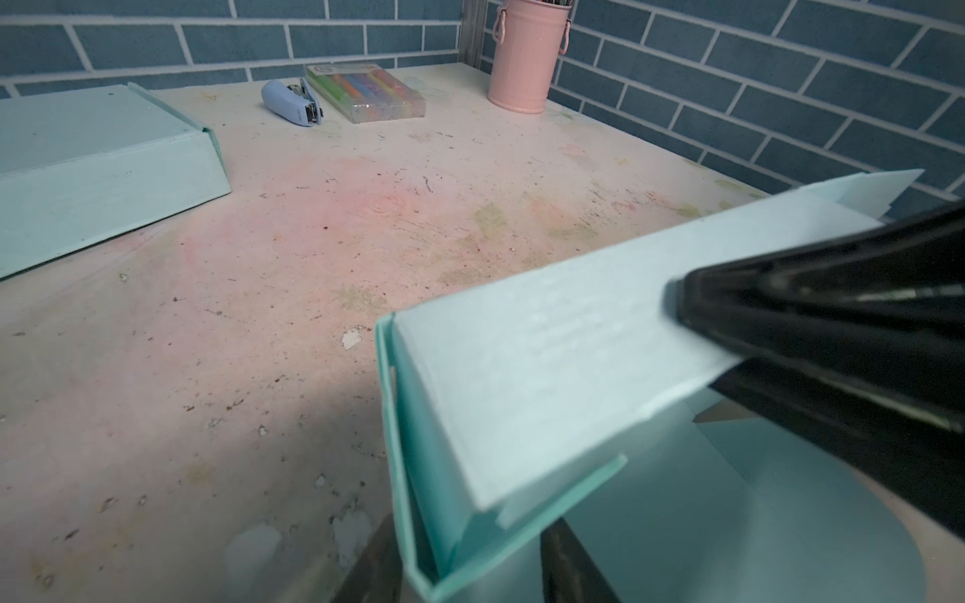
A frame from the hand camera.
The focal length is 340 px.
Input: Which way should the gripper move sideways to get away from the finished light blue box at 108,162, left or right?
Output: Right.
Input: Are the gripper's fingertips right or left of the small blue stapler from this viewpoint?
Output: Right.
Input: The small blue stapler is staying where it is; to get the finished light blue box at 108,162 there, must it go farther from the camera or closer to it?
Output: Farther.
